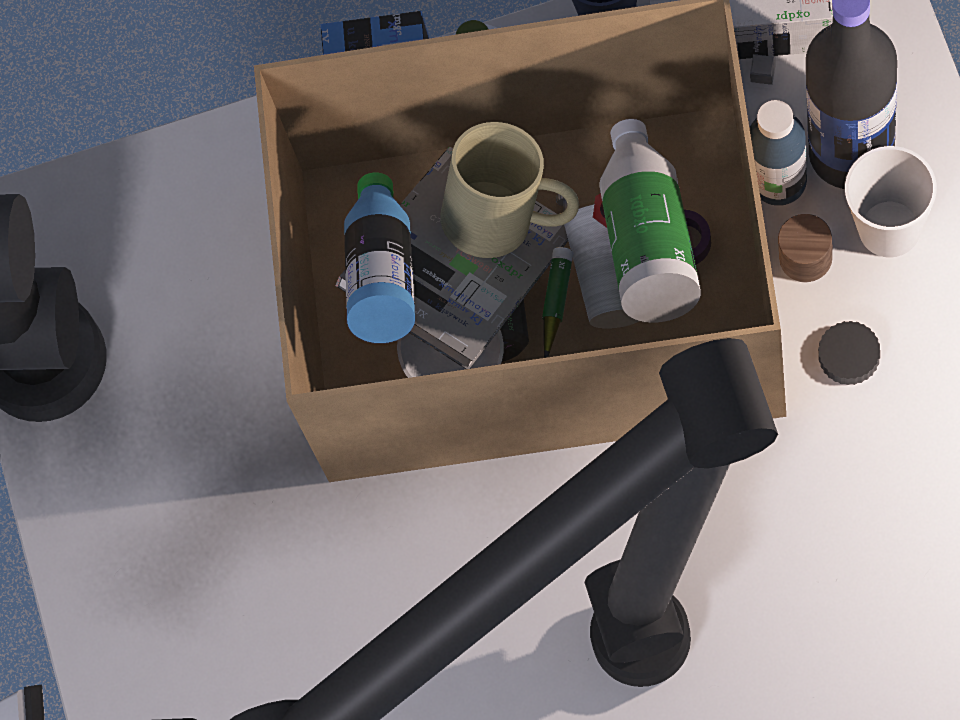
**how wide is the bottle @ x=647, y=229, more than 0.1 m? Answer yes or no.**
No

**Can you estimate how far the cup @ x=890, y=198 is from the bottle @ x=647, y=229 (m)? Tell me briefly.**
About 0.31 m apart.

